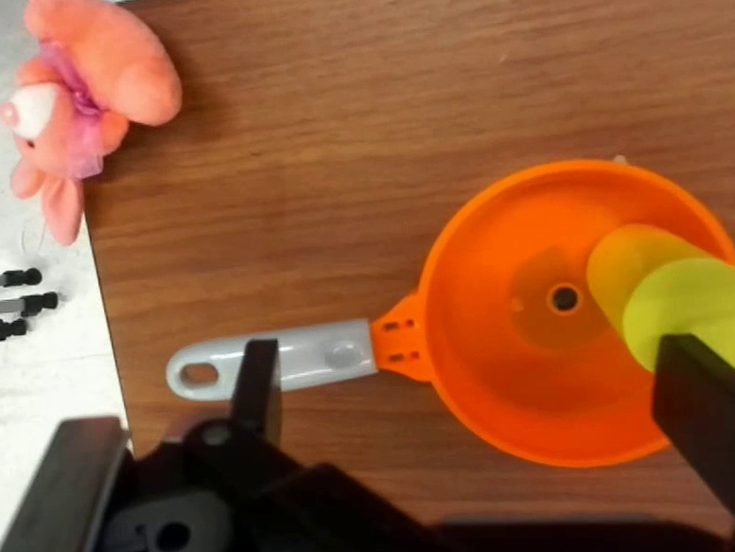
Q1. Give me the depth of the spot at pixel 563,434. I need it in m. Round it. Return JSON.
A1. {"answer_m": 0.21}

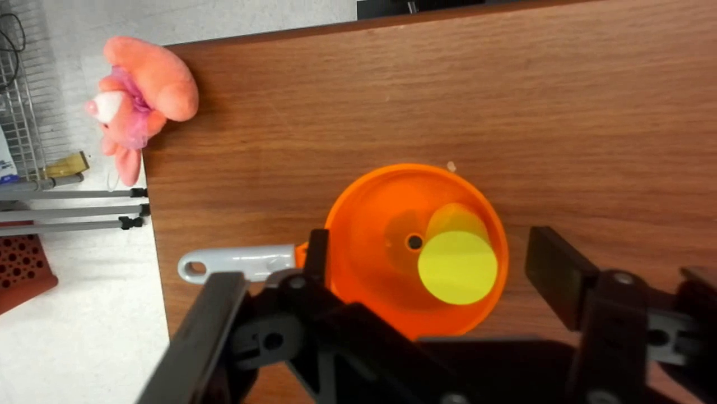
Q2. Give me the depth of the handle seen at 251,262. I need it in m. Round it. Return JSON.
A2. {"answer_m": 0.22}

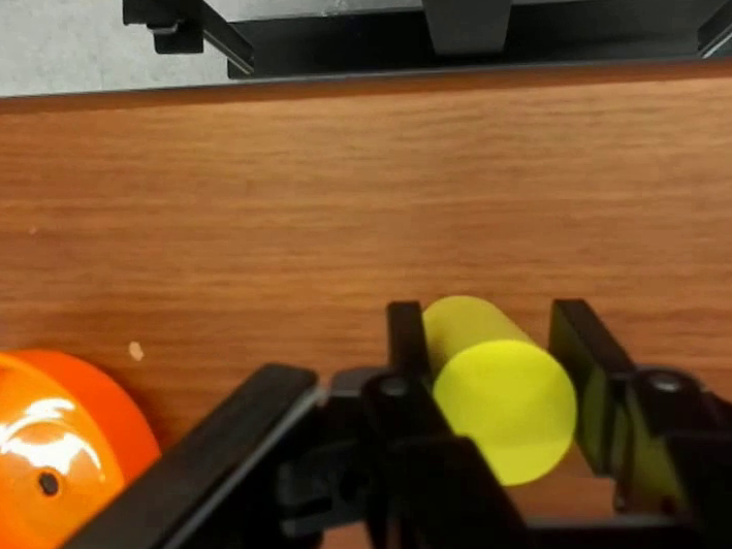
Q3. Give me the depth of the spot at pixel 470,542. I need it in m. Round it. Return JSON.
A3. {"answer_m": 0.08}

